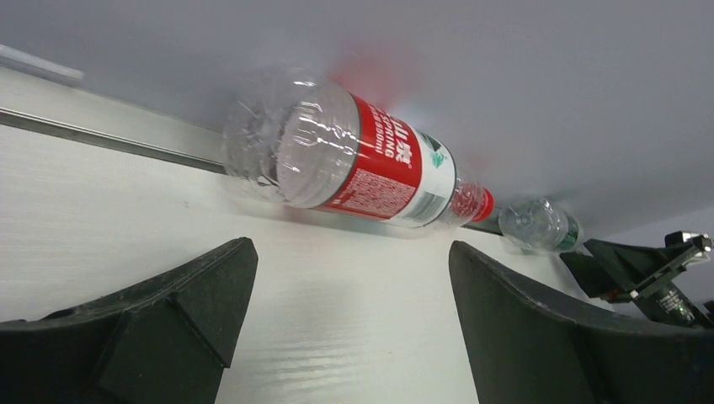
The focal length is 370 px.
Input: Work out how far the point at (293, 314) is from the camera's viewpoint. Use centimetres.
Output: Looks like 17.7cm.
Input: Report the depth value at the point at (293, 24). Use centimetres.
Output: Depth: 15.3cm.
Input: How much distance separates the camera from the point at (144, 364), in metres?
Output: Around 0.076m.
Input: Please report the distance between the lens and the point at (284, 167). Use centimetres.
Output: The camera is 15.6cm from the point at (284, 167).
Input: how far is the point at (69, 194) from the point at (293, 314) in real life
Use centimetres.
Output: I'd say 10.3cm.
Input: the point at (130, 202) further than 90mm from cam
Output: yep
